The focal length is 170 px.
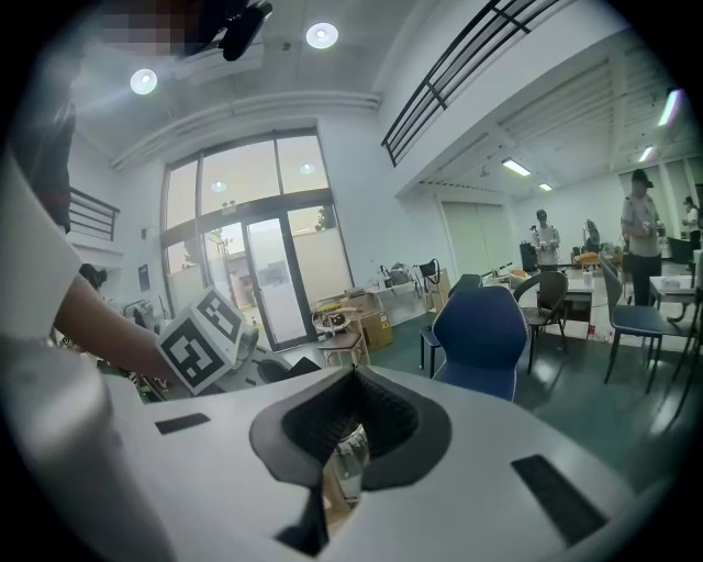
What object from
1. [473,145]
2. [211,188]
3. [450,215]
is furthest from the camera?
[450,215]

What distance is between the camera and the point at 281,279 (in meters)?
3.12

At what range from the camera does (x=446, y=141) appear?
1.82 meters

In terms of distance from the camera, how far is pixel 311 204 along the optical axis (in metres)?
3.22

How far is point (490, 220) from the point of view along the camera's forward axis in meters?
4.98

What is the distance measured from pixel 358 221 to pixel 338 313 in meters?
2.03

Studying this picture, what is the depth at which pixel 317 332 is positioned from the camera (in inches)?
130.08

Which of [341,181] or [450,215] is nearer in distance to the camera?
[341,181]

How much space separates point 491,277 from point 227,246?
7.24 metres

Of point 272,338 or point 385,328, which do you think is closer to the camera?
point 385,328

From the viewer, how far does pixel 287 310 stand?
124.14 inches

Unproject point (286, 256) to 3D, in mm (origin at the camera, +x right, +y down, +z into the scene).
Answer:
(-1345, -483, 3142)

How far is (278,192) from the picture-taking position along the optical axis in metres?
3.07

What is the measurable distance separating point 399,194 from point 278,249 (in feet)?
9.35

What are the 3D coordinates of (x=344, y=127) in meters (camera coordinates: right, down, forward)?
(-0.235, -3.718, 3.194)

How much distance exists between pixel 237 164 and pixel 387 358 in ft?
15.72

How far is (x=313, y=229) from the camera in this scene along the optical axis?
10.778 ft

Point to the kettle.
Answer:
(349, 457)
